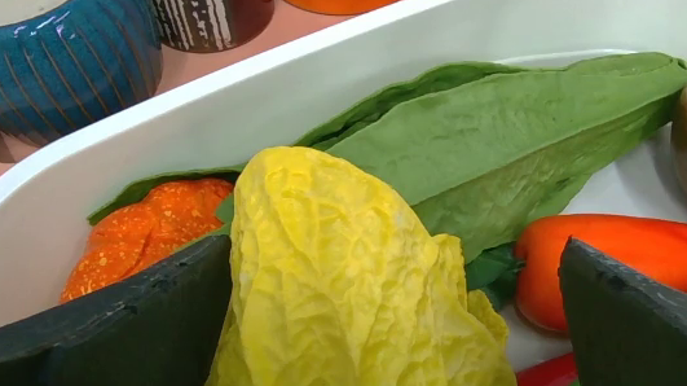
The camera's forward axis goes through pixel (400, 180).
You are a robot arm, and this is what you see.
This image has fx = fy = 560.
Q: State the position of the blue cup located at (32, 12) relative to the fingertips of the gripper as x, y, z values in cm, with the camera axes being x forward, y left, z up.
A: [5.2, 13.2, 8.0]
